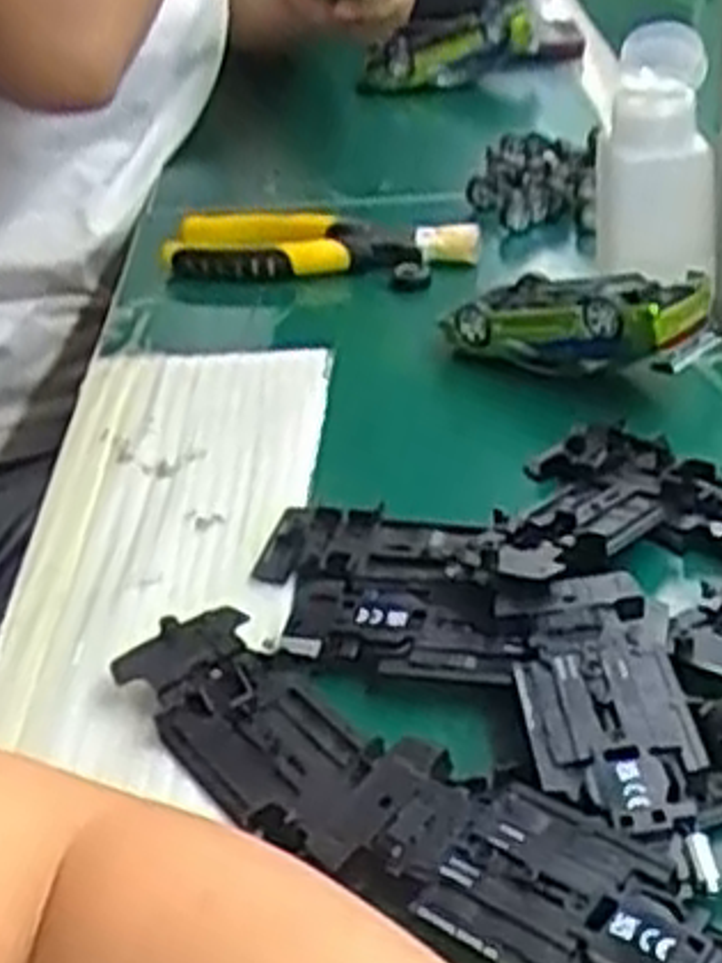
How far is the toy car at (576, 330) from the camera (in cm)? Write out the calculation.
Endpoints: (440, 323), (709, 323)
Actual size: about 12.3 cm
Size in pixels = 709 - 440 = 269 px
Focal length: about 1370 px
Depth = focal length * actual size / size in pixels = 1370 * 12.3 / 269 = 62.6 cm
